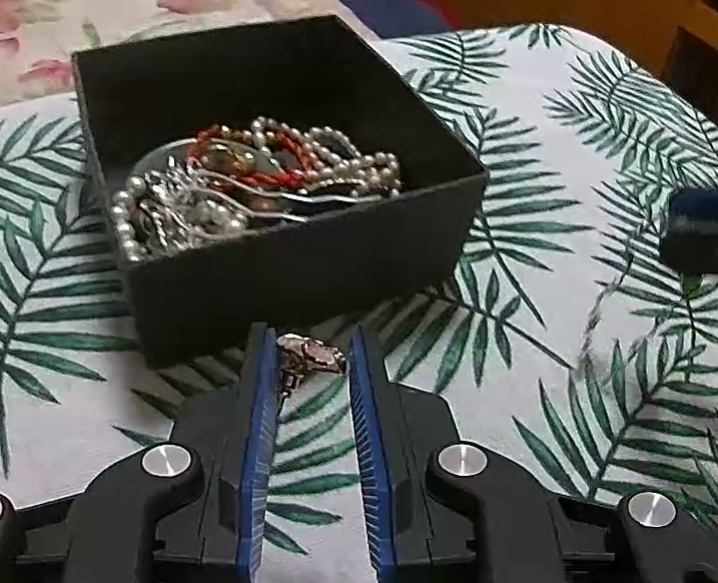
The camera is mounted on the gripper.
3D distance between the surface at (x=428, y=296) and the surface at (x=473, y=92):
0.165 m
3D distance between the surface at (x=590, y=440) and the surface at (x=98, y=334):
0.182 m
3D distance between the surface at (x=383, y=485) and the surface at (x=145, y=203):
0.161 m
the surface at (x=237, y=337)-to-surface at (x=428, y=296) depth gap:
0.035 m
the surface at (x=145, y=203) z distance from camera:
0.208 m
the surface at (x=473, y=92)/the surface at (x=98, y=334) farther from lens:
The surface at (x=473, y=92)
